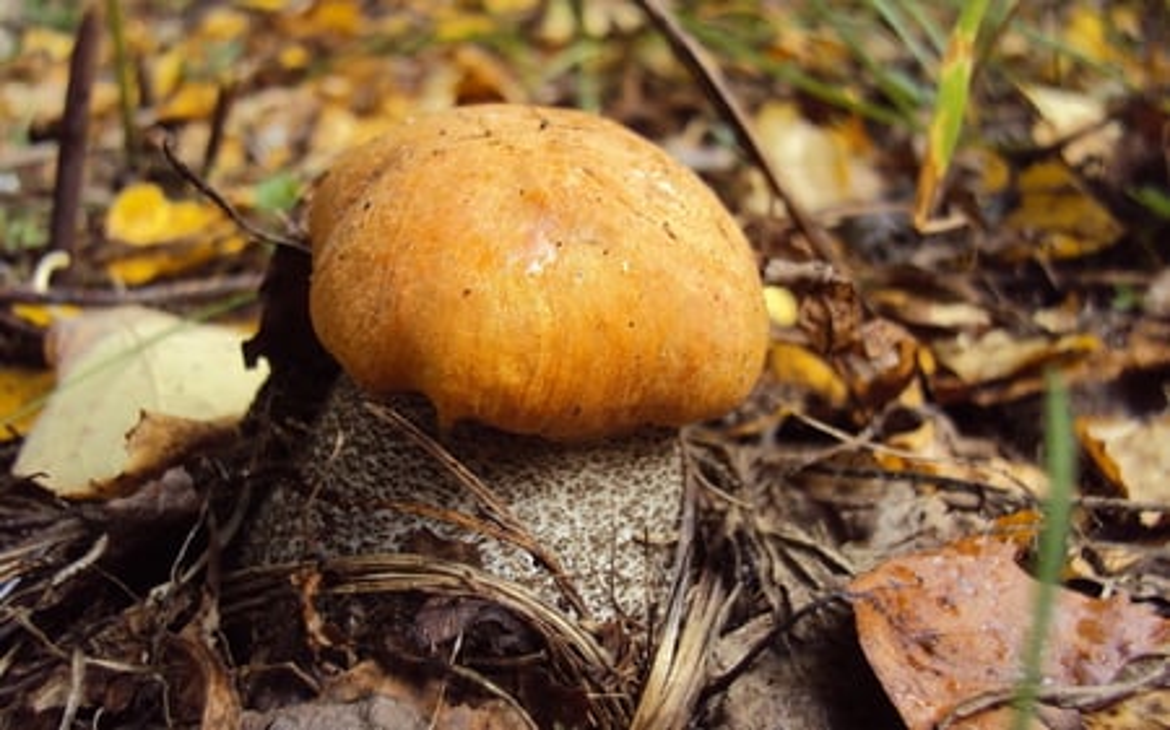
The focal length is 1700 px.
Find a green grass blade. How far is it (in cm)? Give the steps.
Pixel: (1049, 544)
Opposite edges: (1025, 728), (1062, 380)
Apparent size = √((1062 - 1025)² + (728 - 380)²) = 350 px
True size ≈ 3.6 cm
Distance from the camera = focal length · true size / apparent size = 1700 · 3.6 / 350 = 17.5 cm
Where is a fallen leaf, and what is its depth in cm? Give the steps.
Pixel: (126, 390)
Opposite edges: (14, 468), (235, 331)
Apparent size = √((235 - 14)² + (468 - 331)²) = 260 px
True size ≈ 4.4 cm
Distance from the camera = focal length · true size / apparent size = 1700 · 4.4 / 260 = 28.8 cm
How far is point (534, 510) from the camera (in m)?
0.246
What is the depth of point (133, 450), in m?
0.270
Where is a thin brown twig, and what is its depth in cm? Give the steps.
Pixel: (487, 502)
Opposite edges: (367, 403), (588, 611)
Apparent size = √((588 - 367)² + (611 - 403)²) = 303 px
True size ≈ 4.3 cm
Distance from the camera = focal length · true size / apparent size = 1700 · 4.3 / 303 = 24.1 cm
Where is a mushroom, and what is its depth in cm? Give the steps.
Pixel: (518, 339)
Opposite edges: (409, 546), (627, 131)
Apparent size = √((627 - 409)² + (546 - 131)²) = 469 px
True size ≈ 6.4 cm
Distance from the camera = focal length · true size / apparent size = 1700 · 6.4 / 469 = 23.2 cm
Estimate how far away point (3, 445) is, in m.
0.292
